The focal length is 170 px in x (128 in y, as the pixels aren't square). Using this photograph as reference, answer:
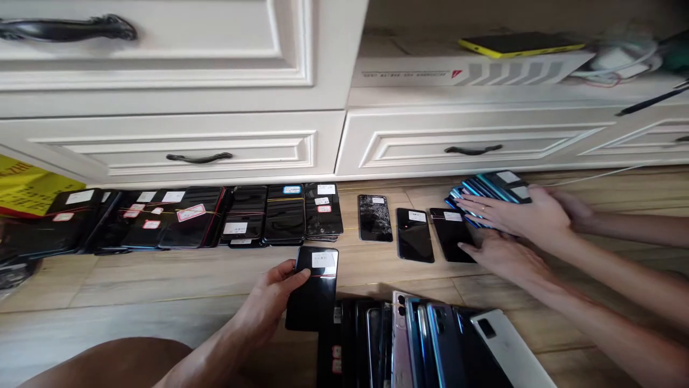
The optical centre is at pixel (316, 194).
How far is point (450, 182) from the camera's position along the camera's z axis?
0.505m

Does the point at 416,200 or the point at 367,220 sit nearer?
the point at 367,220

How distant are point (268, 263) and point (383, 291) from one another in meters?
0.252

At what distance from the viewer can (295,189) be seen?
369 mm

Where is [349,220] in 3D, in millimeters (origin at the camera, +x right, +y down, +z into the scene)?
(83, 87, 424)

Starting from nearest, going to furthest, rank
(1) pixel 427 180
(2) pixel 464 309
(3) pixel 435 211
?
(2) pixel 464 309
(3) pixel 435 211
(1) pixel 427 180

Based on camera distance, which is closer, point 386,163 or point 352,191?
point 386,163

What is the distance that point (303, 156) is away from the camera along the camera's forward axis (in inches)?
12.62

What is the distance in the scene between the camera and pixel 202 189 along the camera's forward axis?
0.361 meters

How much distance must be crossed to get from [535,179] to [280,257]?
628 millimetres

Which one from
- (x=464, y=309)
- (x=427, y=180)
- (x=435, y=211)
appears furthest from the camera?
(x=427, y=180)

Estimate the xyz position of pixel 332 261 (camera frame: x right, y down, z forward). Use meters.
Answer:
(0.028, 0.159, 0.301)

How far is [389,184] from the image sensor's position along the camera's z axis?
498 millimetres

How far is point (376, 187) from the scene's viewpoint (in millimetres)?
491

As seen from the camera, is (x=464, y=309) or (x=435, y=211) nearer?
(x=464, y=309)

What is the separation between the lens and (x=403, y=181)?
1.651 feet

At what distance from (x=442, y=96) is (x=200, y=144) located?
393mm

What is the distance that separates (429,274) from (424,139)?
0.364 meters

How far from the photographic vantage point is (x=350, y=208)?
444mm

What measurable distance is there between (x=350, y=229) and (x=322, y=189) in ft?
0.479

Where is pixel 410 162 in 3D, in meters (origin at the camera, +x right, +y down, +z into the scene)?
(0.196, -0.087, 0.347)

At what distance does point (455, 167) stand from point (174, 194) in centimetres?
60.3

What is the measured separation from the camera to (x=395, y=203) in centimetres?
45.6
